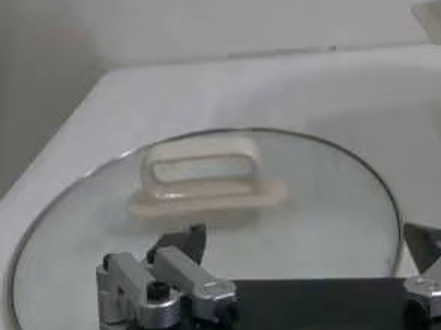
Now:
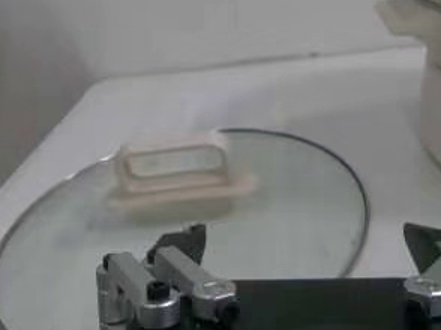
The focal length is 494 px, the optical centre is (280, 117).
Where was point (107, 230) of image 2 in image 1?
[128, 235]
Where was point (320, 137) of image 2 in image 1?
[345, 140]
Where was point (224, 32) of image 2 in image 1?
[242, 23]
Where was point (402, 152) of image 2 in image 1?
[431, 160]
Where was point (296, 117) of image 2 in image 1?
[318, 117]
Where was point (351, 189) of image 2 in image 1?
[381, 200]
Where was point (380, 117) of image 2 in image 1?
[406, 121]
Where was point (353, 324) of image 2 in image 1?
on the gripper
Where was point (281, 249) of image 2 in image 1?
[311, 264]
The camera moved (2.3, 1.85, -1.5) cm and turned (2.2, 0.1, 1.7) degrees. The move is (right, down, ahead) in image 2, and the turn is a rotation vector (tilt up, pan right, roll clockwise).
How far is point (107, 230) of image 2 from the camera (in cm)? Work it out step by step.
Match in image 1: (128, 235)
Lens distortion: small
With the camera's turn undone = (128, 235) rotated by (-2.2, -0.1, -1.7) degrees = (129, 260)
Parallax in y = 260 - 230 = 30 px
Pixels from centre = 260 - 117 = 143 px
Depth = (focal length * move down - pixels from centre * move ahead) / parallax = (494 * 1.85 - 143 * (-1.5)) / 30 = (913.9 - (-214.5)) / 30 = 1128.4 / 30 = 37.6 cm
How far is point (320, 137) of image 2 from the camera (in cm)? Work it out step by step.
Match in image 1: (345, 140)
Lens distortion: small
With the camera's turn undone = (345, 140) rotated by (-2.2, -0.1, -1.7) degrees = (345, 157)
Parallax in x = 345 - 320 = 25 px
Pixels from centre = 345 - 280 = 65 px
Depth = (focal length * move right - pixels from centre * move ahead) / parallax = (494 * 2.3 - 65 * (-1.5)) / 25 = (1136.2 - (-97.5)) / 25 = 1233.7 / 25 = 49.3 cm
